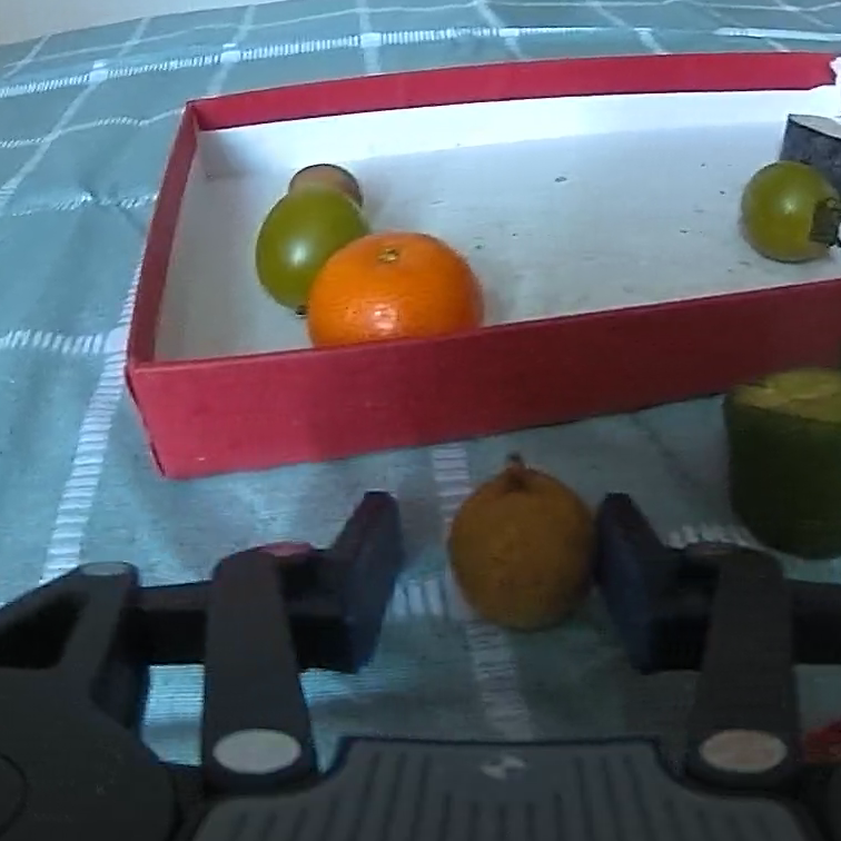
- If the green stub located at (800, 466) slid steadily rightward across the picture while the brown fruit located at (522, 555) stayed put, would their side-to-side gap shrink at first? Format: JSON
- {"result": "no"}
- Split the photo with one vertical cut so the brown fruit located at (522, 555) and the green stub located at (800, 466) land in different parts: is the brown fruit located at (522, 555) in the right or left part? Format: JSON
- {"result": "left"}
